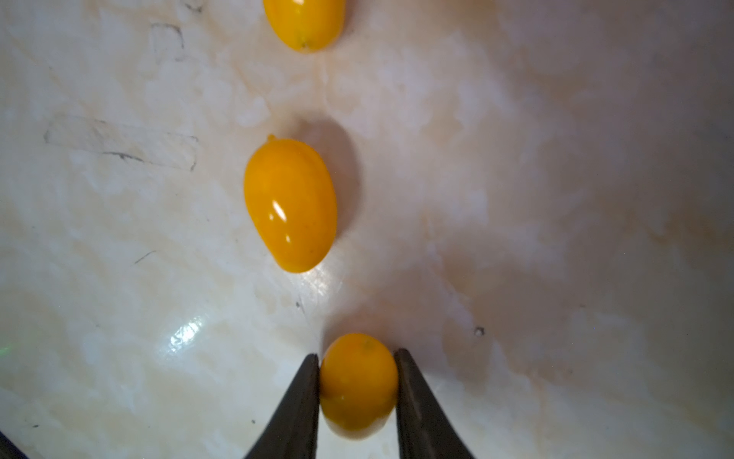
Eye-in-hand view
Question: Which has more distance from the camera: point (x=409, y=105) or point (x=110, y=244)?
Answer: point (x=110, y=244)

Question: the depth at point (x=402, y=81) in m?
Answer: ~0.080 meters

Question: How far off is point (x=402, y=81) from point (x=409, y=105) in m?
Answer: ~0.007 meters

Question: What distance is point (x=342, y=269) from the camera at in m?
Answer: ~0.094 meters

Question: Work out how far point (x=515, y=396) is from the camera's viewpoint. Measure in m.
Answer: ~0.091 meters

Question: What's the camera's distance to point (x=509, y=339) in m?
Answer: ~0.088 meters

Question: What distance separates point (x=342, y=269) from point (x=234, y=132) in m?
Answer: ~0.060 meters

